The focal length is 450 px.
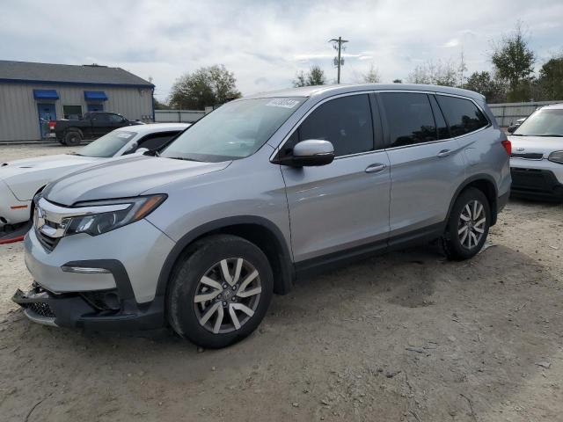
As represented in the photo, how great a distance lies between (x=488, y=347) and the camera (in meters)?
3.10

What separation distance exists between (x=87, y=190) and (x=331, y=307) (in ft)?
6.91

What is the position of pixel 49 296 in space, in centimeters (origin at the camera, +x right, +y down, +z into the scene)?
(-147, 54, 285)

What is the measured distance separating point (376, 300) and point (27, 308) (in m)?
2.72

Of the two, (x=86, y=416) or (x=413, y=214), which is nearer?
(x=86, y=416)

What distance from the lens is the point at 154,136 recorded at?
6.41 meters

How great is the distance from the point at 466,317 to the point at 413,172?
131 centimetres

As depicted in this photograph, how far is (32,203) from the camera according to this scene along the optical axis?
5.68m

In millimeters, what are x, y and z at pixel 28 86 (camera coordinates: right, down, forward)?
(-15932, -7841, 28266)

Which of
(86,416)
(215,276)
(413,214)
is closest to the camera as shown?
(86,416)

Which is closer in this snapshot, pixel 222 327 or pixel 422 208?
pixel 222 327

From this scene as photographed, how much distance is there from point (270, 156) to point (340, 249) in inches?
38.1

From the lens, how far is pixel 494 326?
11.2 ft

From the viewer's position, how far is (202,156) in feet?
11.3

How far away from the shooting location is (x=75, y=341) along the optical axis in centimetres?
321

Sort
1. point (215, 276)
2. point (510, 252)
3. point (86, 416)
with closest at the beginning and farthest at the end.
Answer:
point (86, 416), point (215, 276), point (510, 252)

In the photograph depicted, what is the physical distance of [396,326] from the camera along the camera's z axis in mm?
3418

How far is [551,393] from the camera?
2.61 metres

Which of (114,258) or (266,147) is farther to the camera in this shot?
(266,147)

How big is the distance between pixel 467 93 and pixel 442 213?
4.89 feet

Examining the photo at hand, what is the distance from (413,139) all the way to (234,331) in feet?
7.89

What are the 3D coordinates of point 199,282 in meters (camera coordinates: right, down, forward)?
(-0.52, 0.45, 2.84)

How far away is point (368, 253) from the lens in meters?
3.82
